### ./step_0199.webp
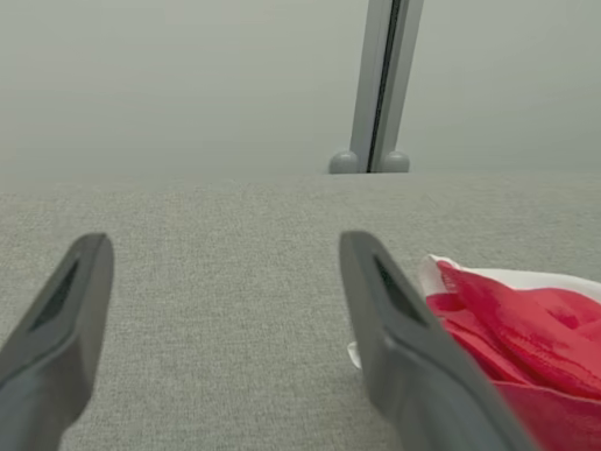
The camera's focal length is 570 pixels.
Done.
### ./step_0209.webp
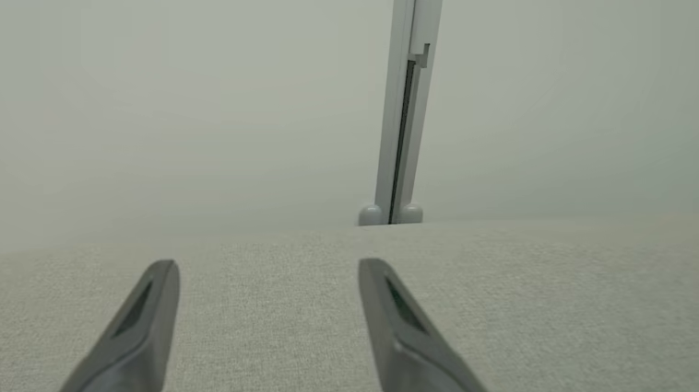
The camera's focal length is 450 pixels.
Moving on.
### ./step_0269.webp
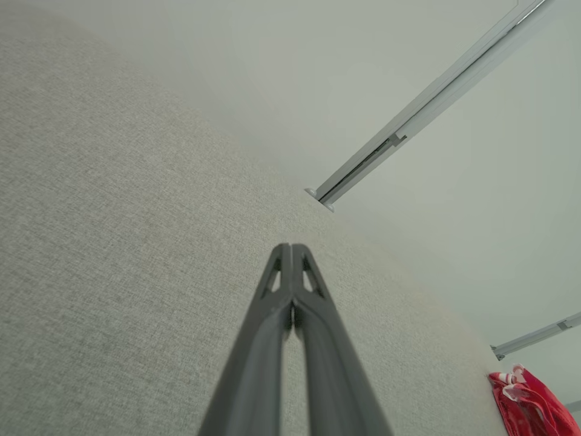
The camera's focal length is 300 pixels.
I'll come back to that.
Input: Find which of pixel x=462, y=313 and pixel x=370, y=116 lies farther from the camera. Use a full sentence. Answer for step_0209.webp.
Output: Between pixel x=462, y=313 and pixel x=370, y=116, the object deeper in the scene is pixel x=370, y=116.
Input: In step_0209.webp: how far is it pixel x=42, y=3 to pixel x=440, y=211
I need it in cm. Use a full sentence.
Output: Pixel x=42, y=3 and pixel x=440, y=211 sit about 72.0 cm from each other.
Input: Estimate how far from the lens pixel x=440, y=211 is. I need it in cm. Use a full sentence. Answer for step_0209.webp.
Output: Measured from the camera, pixel x=440, y=211 is 86.8 cm away.
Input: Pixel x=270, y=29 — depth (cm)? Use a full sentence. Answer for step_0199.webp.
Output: From where the picture was taken, pixel x=270, y=29 is about 71.6 cm away.
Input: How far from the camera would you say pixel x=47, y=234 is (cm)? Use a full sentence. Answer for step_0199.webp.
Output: Relative to the camera, pixel x=47, y=234 sits at a depth of 36.6 cm.
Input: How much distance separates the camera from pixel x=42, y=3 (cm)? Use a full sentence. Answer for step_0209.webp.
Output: Pixel x=42, y=3 has a depth from the camera of 59.1 cm.
